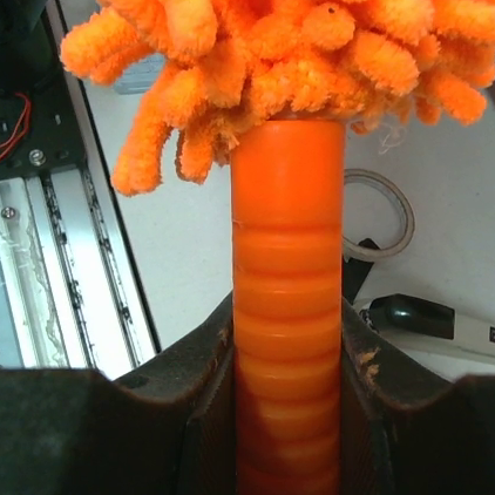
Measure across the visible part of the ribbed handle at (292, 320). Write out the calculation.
Actual size ≈ 2.2 cm
Edges: (235, 320), (340, 321)
Size in the image = √((340 - 235)² + (321 - 320)²) = 105 px
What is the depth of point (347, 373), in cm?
9.0
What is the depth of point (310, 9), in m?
0.075
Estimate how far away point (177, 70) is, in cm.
8.0
